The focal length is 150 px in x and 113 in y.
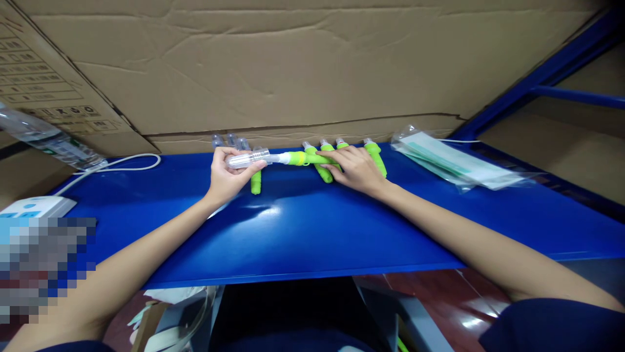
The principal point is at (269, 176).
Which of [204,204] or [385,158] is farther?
[385,158]

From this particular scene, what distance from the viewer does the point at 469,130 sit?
456mm

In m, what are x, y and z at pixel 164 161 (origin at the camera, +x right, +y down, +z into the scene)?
(-0.307, -0.060, 0.452)

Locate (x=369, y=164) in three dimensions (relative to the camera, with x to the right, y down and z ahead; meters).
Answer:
(0.175, -0.028, 0.270)

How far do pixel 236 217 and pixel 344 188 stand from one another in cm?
24.1

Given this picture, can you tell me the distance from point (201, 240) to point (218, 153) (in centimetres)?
19.5

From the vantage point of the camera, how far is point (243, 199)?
326 millimetres

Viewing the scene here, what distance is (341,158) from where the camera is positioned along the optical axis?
0.888ft

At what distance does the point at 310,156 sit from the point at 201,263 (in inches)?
11.61

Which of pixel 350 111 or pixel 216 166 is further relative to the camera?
pixel 350 111

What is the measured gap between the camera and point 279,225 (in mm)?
285

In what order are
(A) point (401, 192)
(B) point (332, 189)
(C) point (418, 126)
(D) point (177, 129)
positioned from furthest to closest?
1. (C) point (418, 126)
2. (D) point (177, 129)
3. (B) point (332, 189)
4. (A) point (401, 192)

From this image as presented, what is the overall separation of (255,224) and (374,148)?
1.265 ft

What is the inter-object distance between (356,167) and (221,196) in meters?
0.234

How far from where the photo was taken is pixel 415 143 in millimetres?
414

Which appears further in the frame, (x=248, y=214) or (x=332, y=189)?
(x=332, y=189)

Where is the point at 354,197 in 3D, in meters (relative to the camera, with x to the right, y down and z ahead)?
(0.174, 0.055, 0.316)

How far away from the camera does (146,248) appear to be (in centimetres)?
20.6

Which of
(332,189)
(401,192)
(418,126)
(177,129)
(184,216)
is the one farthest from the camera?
(418,126)

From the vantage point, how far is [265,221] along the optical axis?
29.2 cm

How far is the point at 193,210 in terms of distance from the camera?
0.786ft

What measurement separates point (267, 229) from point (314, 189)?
5.85 inches

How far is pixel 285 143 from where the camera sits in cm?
44.8
